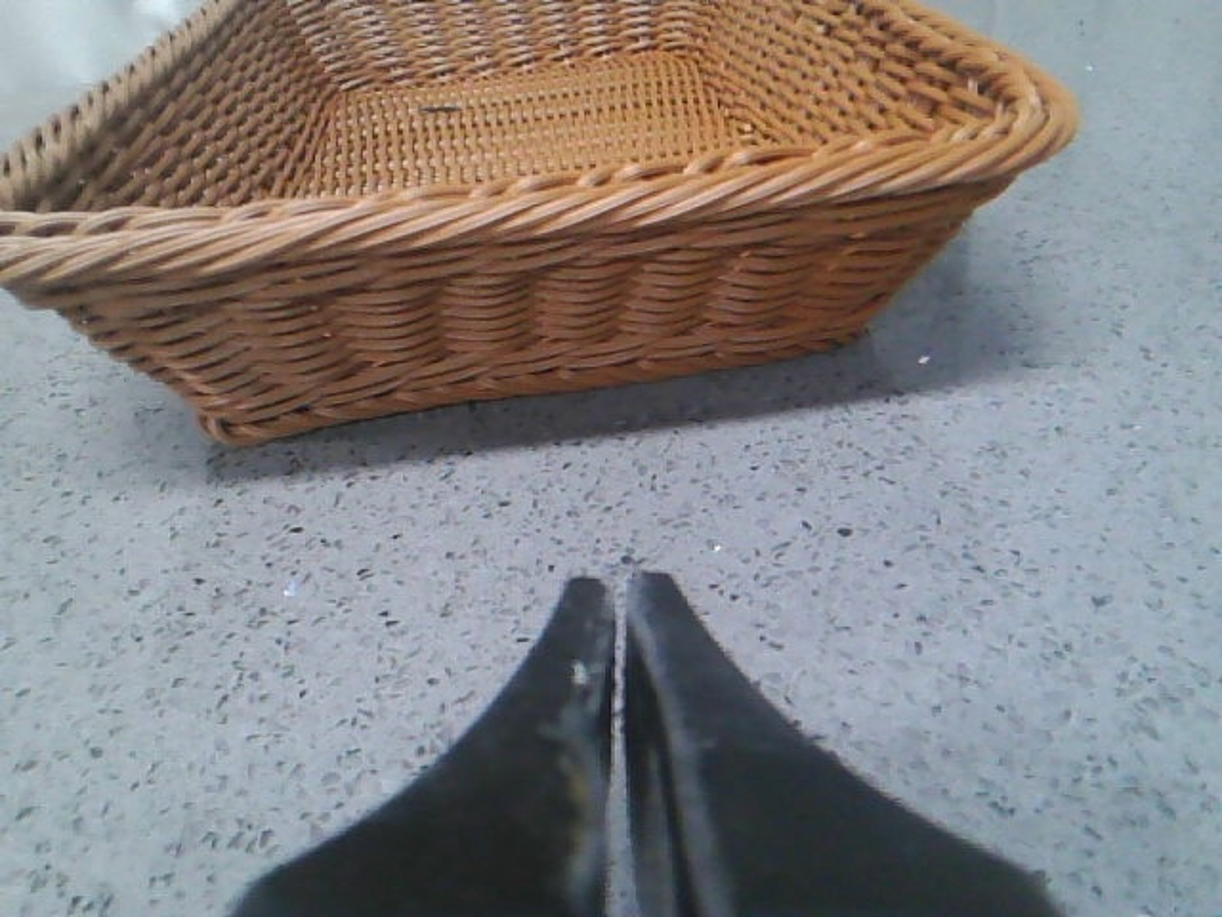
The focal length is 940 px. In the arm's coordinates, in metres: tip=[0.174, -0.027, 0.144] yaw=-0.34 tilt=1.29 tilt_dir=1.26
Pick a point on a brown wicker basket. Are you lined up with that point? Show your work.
Brown wicker basket: pixel (333, 211)
Spot straight below the gripper: (620, 868)
Gap right in the picture ≈ -0.051 m
Gap up in the picture ≈ 0.092 m
Picture right, in the arm's axes = (cos(yaw), sin(yaw)) = (cos(-0.34), sin(-0.34)) = (0.943, -0.333)
Picture up, in the arm's axes = (-sin(yaw), cos(yaw)) = (0.333, 0.943)
Move = gap right × picture right + gap up × picture up = -0.051 × (0.943, -0.333) + 0.092 × (0.333, 0.943) = (-0.017, 0.104) m
New position = tip + move = (0.174, -0.027) + (-0.017, 0.104) = (0.157, 0.077) m
Distance to move = √((-0.017)² + 0.104²) = 0.105 m
Lined up (within 0.02 m)? 0.105 ≥ 0.02, so no
